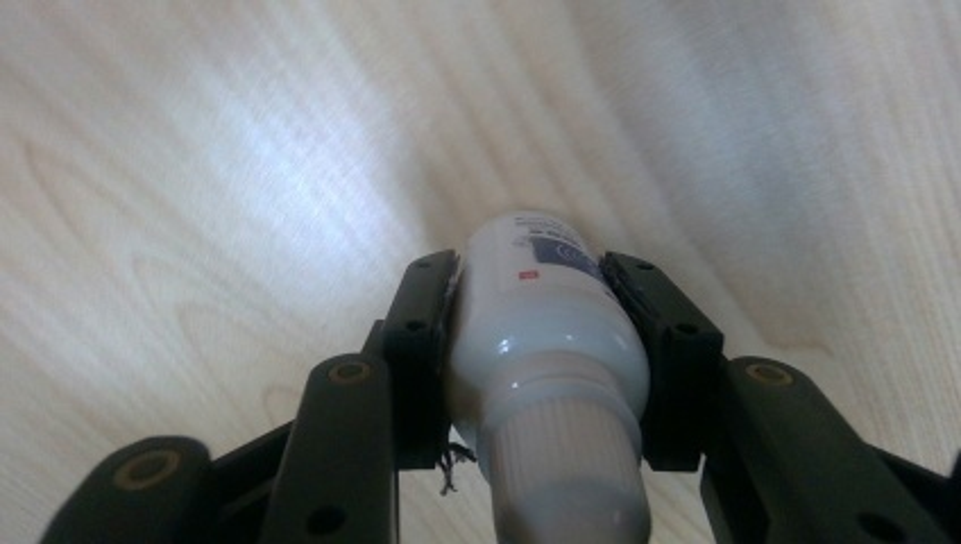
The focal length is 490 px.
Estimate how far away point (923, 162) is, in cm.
11.7
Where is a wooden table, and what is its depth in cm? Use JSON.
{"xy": [225, 171], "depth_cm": 11.0}
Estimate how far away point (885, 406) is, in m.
0.143
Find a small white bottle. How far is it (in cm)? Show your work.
Position in the image: (549, 338)
Endpoints: (447, 379), (649, 376)
Size in pixels = sqrt((649 - 447)^2 + (379 - 376)^2) = 202 px
Physical size ≈ 3.1 cm
Depth = focal length * physical size / size in pixels = 490 * 3.1 / 202 = 7.5 cm
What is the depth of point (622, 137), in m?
0.111
